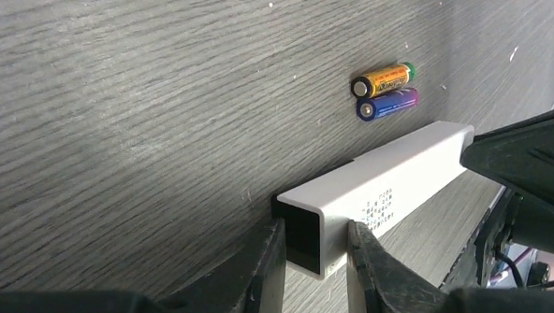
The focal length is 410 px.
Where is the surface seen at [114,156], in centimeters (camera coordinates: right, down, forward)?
(-4.0, 0.0, 10.4)

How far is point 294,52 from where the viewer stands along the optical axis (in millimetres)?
144

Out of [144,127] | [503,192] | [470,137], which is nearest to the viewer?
[144,127]

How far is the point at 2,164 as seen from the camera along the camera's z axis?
88 millimetres

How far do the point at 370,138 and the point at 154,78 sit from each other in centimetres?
11.6

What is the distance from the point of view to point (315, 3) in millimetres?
148

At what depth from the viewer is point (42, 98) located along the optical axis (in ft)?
0.299

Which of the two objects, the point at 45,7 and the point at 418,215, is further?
the point at 418,215

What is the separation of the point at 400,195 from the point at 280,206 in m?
0.058

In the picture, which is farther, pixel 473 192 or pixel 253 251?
pixel 473 192

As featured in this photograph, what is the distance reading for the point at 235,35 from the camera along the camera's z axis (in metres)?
0.125

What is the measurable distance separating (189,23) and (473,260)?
386mm

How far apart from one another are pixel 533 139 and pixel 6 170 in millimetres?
219

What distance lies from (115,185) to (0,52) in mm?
37

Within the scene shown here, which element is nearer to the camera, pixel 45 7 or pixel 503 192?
pixel 45 7

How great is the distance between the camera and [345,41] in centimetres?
16.5

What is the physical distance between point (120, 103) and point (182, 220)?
3.8 cm

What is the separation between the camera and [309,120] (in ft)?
0.518

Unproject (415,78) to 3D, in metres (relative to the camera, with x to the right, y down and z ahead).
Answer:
(0.076, -0.043, 0.218)

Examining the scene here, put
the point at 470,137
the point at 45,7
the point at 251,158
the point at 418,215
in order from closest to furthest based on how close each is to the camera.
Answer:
the point at 45,7, the point at 251,158, the point at 470,137, the point at 418,215

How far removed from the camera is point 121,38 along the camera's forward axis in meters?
0.101

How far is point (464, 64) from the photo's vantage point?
0.889 feet

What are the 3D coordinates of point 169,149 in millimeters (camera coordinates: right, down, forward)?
(-29, -2, 115)
